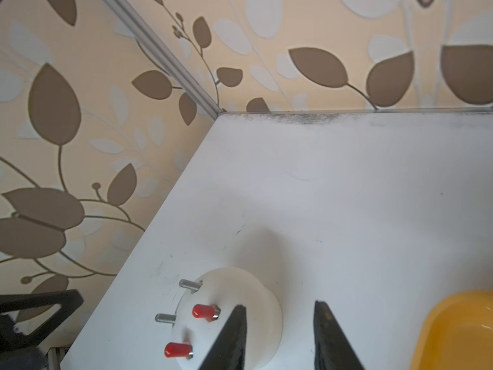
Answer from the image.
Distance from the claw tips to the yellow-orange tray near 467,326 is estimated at 0.22 metres.
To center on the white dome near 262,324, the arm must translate left.
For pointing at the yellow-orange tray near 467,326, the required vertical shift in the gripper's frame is down.
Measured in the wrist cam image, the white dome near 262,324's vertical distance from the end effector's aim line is 0.15 metres down.
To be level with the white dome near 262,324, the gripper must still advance 0.10 metres.
